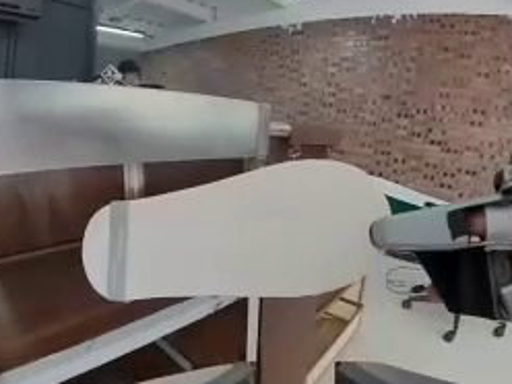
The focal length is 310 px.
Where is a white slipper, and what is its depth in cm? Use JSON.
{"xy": [283, 230], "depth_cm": 25.2}
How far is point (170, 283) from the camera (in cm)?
25.3
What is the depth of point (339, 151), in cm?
367.6
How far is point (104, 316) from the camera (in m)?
0.397
